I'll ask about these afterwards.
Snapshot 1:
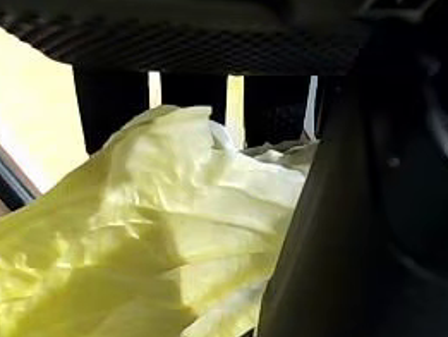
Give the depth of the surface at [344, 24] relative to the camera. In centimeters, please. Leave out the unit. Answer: 6.1
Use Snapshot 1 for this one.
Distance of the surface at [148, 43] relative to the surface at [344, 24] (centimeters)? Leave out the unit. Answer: 3.2
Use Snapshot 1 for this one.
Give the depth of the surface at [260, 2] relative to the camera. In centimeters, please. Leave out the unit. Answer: 5.8
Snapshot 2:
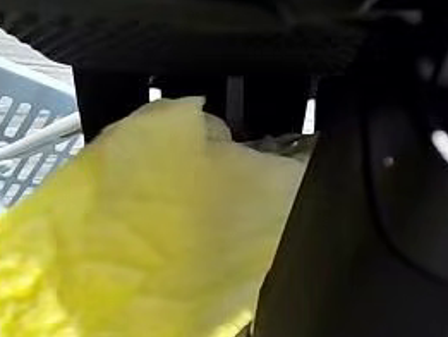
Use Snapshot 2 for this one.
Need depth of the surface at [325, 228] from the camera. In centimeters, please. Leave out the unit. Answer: 5.9
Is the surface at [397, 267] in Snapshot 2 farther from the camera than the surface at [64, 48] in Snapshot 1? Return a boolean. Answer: false
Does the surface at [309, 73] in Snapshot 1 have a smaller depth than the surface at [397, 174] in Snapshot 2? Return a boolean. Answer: false
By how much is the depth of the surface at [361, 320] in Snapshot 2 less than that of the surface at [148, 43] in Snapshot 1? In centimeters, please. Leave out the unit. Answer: 2.2
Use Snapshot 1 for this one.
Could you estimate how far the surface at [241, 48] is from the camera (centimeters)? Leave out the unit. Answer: 7.9
